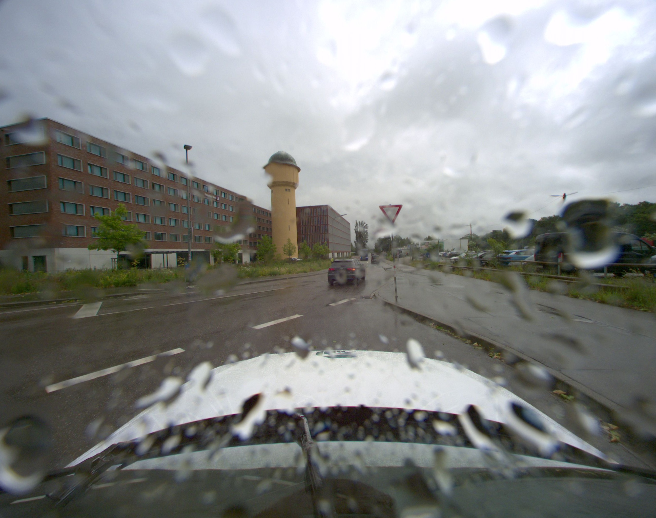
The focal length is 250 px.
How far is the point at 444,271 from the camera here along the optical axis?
63.4 ft

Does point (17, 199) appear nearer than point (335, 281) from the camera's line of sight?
No

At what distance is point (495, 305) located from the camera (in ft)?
20.3

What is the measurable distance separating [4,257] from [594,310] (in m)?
57.1

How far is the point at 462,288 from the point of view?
9.49 m

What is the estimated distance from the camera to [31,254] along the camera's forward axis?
105 ft

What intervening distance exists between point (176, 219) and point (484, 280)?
180 feet

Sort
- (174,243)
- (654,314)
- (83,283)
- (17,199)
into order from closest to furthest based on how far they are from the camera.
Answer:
1. (654,314)
2. (83,283)
3. (17,199)
4. (174,243)

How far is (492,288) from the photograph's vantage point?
9204 millimetres

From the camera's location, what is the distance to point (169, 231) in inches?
1887

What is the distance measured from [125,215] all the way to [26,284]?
9375 millimetres

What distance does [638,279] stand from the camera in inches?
257

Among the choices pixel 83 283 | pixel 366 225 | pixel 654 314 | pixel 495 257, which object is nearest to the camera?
pixel 654 314

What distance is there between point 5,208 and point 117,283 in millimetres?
37354

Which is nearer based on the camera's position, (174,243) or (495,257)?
(495,257)

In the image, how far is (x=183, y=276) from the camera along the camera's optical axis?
54.7 ft

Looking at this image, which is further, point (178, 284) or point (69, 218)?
point (69, 218)

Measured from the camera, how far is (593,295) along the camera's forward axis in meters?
6.45

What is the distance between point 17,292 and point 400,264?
42.0 m

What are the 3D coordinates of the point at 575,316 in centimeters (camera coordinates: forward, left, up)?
(487, -483, -115)

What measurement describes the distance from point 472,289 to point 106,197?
162 feet

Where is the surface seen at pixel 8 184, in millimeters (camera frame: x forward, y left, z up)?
(32619, 43010, 9561)

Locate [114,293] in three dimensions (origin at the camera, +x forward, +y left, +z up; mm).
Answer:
(11594, 10313, -1692)
